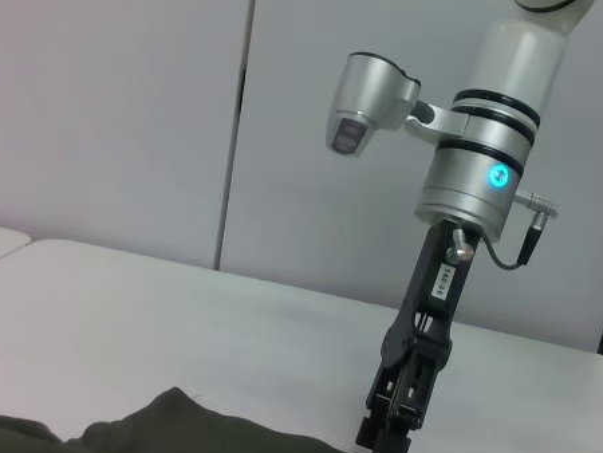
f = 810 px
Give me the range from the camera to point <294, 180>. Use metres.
0.804 m
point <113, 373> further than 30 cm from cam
yes
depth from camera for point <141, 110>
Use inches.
31.9 in
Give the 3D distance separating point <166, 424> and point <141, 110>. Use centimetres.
38.2 cm
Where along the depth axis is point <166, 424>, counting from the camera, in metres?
0.521 m
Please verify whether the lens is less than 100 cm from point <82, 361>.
yes
